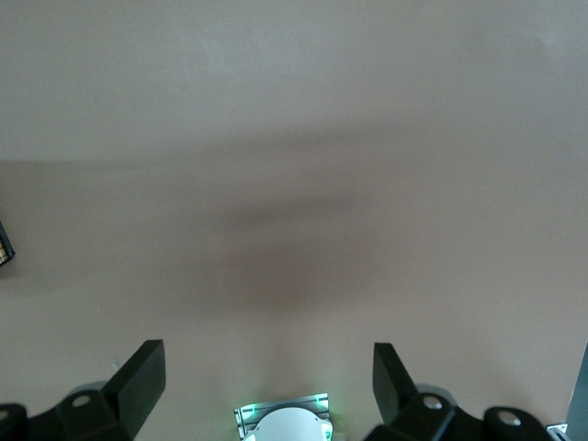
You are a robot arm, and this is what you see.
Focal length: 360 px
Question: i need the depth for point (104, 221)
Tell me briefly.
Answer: 56.4cm from the camera.

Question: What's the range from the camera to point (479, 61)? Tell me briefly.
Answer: I'd say 53.7cm.

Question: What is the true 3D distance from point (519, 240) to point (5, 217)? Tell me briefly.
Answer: Close to 87.6cm.

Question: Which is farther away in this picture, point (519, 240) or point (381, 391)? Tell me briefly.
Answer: Point (519, 240) is more distant.

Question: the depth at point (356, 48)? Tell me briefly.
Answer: 51.3cm.

